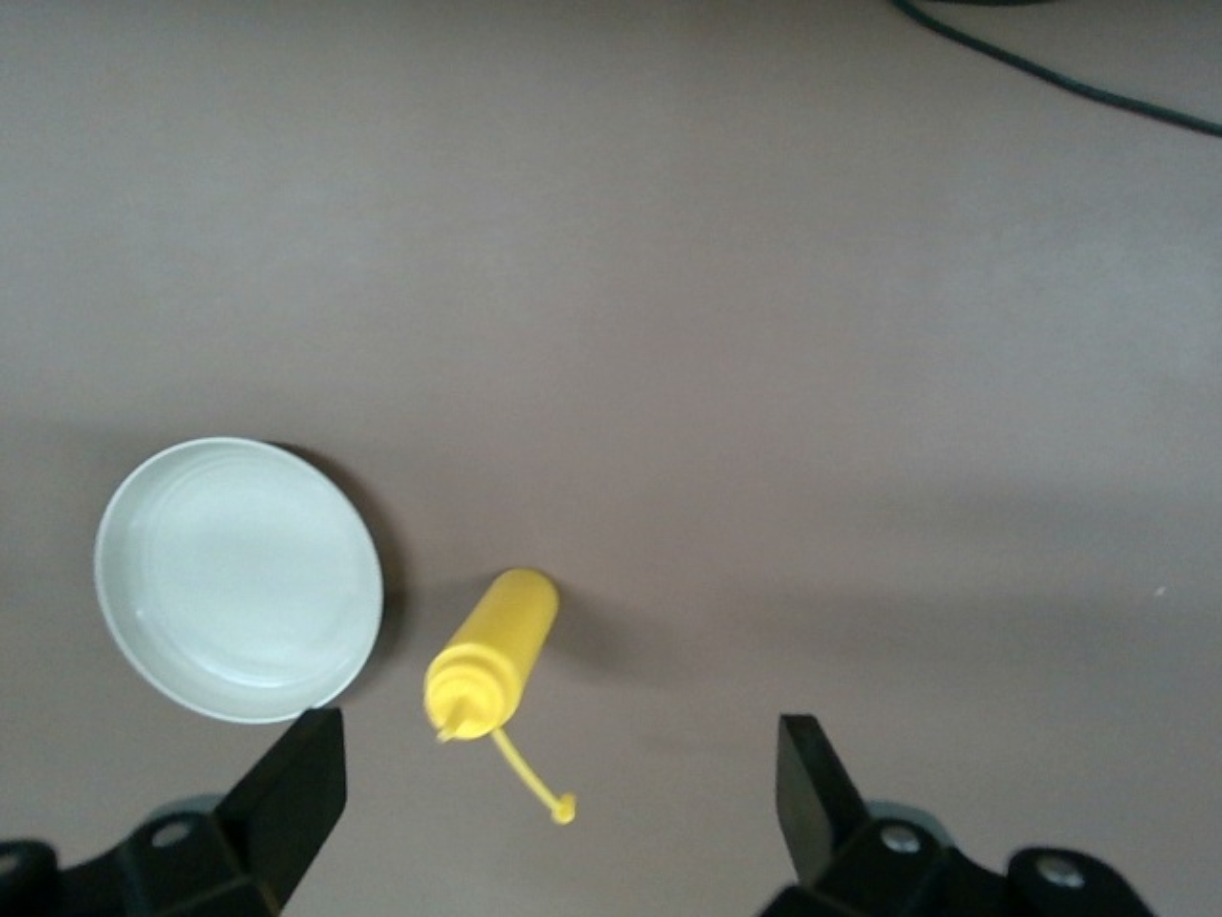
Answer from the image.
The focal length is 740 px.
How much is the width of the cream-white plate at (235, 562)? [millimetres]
Approximately 198 mm.
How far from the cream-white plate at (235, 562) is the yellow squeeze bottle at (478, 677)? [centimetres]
About 25 cm apart.
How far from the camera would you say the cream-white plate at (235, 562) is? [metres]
Estimated at 0.51 m.
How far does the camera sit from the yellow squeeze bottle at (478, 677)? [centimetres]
Maybe 35 cm.
